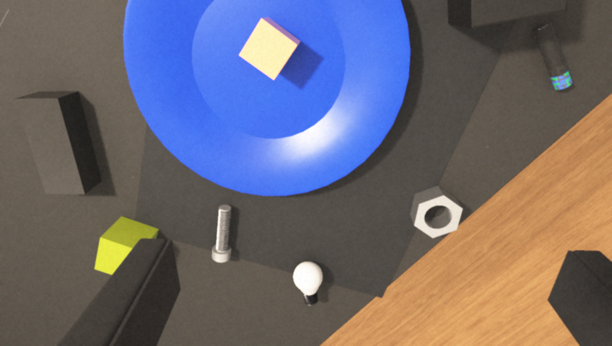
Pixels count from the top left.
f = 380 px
> If I'm looking through this camera, how far away is the bulb at (308, 280)?
The z-distance from the camera to the bulb at (308, 280) is 0.311 meters.
> Now find how far the nut at (439, 221) is from the plate at (257, 111).
The actual distance between the plate at (257, 111) and the nut at (439, 221) is close to 0.163 meters.
> Guess how far the plate at (257, 111) is from the lens.
Relative to the camera, the plate at (257, 111) sits at a depth of 0.277 meters.
> Say the depth of the bolt at (222, 236).
The range from the camera to the bolt at (222, 236) is 0.312 meters.
> Calculate the distance from the cube at (120, 243) to the bolt at (222, 236).
As the crow flies, the cube at (120, 243) to the bolt at (222, 236) is 0.077 meters.
> Tell me: the cube at (120, 243) or the block at (269, 47), which is nearer the camera?
The cube at (120, 243) and the block at (269, 47) differ in depth, and the closer of them is the block.
> Measure the block at (269, 47) to the bulb at (308, 280), straight line.
In the real scene, the block at (269, 47) and the bulb at (308, 280) are separated by 0.182 meters, point to point.
